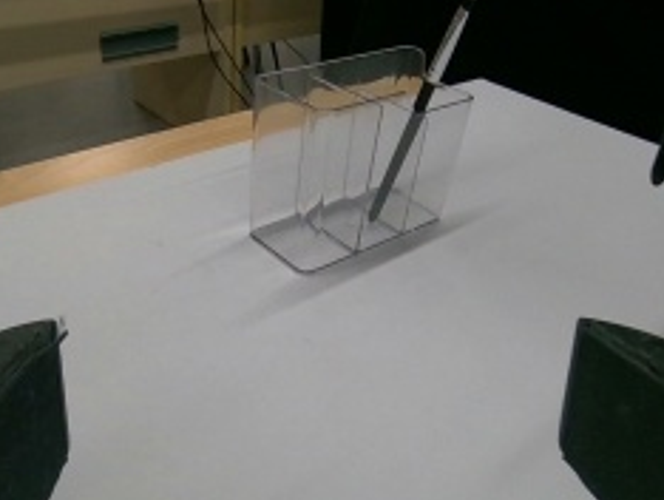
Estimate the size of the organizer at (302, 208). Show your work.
True size ≈ 12.2 cm
Edge pixels: (360, 55), (360, 251)
Size in the image = 251 − 55 = 196 px
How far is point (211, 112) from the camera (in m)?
1.828
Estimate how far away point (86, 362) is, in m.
0.305
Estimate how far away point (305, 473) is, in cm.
25.8
